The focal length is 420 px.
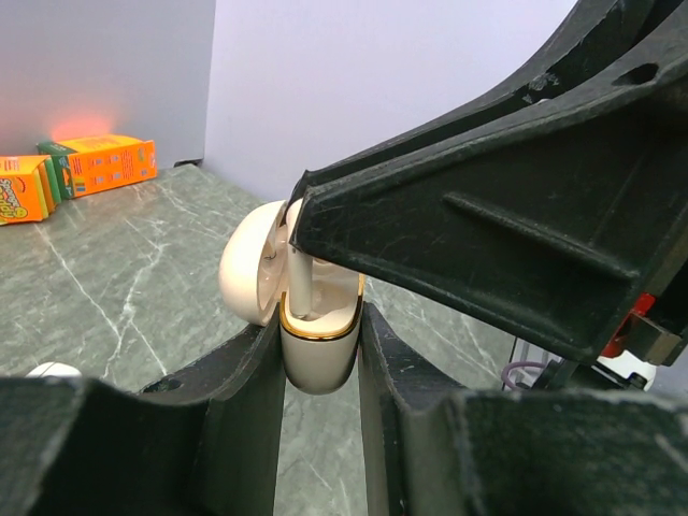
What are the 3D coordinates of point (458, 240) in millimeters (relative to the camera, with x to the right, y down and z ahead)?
(28, -5, 102)

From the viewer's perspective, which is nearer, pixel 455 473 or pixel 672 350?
pixel 455 473

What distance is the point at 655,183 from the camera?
96 mm

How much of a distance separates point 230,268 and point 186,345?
40.8 centimetres

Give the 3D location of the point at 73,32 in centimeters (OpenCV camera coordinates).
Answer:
(-39.2, -33.2, 60.7)

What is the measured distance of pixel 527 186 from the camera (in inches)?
3.88

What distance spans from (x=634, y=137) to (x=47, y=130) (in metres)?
0.781

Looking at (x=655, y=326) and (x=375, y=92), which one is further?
(x=375, y=92)

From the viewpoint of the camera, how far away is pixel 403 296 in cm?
66.3

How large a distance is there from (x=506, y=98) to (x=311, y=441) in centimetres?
38.5

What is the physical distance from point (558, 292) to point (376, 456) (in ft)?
0.218

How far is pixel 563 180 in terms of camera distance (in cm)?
9.8

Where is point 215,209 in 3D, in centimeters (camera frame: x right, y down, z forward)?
(-22.6, -9.2, 74.6)

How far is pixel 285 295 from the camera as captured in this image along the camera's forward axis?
12.7 cm

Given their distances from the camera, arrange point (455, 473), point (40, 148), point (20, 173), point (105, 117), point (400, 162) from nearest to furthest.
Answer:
point (455, 473) < point (400, 162) < point (20, 173) < point (40, 148) < point (105, 117)

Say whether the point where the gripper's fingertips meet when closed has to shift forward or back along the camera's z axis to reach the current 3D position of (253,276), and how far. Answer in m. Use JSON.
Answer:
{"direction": "back", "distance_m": 0.041}

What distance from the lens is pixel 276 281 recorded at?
0.127m

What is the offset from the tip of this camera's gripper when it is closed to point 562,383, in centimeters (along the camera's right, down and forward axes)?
(20.4, 9.3, 22.7)

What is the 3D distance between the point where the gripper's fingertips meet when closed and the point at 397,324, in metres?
0.467

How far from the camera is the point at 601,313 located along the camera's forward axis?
10.3 centimetres

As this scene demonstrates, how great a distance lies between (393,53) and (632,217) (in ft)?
2.072

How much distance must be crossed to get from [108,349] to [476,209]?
46.1 centimetres

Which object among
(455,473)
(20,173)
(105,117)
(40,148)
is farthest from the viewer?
(105,117)

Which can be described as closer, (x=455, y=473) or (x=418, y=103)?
(x=455, y=473)

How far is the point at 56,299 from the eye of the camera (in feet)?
1.597

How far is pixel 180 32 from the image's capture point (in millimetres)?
734

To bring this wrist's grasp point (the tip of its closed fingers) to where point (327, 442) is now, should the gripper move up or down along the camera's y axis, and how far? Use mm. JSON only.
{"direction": "down", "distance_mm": 164}
